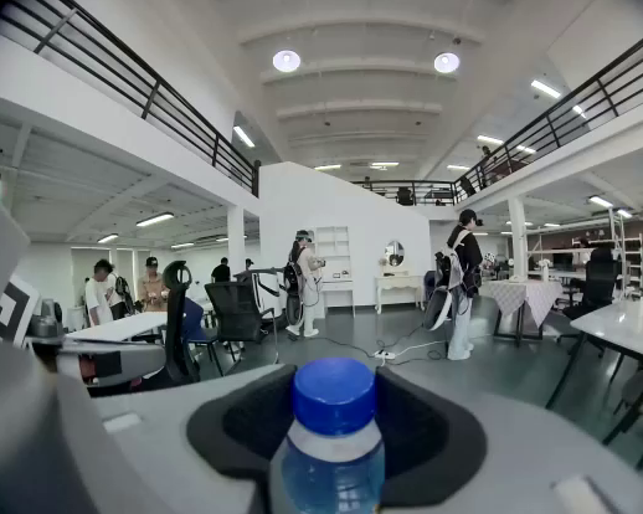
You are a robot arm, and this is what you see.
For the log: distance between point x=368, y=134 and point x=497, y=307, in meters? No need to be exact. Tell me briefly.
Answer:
The distance separating point x=368, y=134 and point x=497, y=307 is roughly 7.0 m.
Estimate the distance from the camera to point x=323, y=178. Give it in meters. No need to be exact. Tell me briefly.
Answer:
Point x=323, y=178 appears at a camera distance of 4.2 m.
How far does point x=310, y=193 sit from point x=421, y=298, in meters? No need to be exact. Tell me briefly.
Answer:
From point x=421, y=298 to point x=310, y=193 it is 3.4 m.
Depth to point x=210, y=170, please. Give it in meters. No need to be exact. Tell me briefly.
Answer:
The camera is separated from point x=210, y=170 by 2.7 m.
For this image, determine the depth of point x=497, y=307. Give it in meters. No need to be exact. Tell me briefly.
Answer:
The camera's distance to point x=497, y=307 comes out to 2.8 m.
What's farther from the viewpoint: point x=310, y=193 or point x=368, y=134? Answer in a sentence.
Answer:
Between point x=310, y=193 and point x=368, y=134, the object deeper in the scene is point x=368, y=134.
